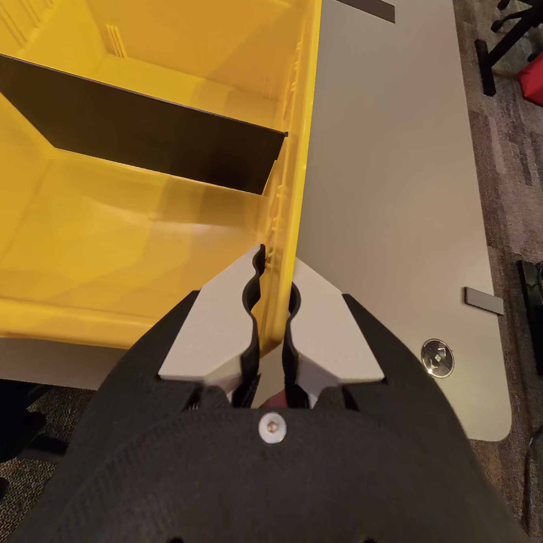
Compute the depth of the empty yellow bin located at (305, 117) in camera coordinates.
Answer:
The empty yellow bin located at (305, 117) appears at a camera distance of 13.0 centimeters.
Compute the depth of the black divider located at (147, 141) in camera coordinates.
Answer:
The black divider located at (147, 141) appears at a camera distance of 17.2 centimeters.
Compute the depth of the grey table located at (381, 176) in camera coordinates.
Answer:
The grey table located at (381, 176) appears at a camera distance of 26.7 centimeters.
